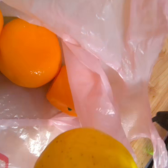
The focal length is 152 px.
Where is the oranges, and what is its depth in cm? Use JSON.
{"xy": [27, 53], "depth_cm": 15.8}
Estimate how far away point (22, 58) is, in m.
0.157
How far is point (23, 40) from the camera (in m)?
0.155
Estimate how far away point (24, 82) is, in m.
0.169
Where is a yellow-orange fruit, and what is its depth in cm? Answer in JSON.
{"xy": [85, 161], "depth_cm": 8.5}
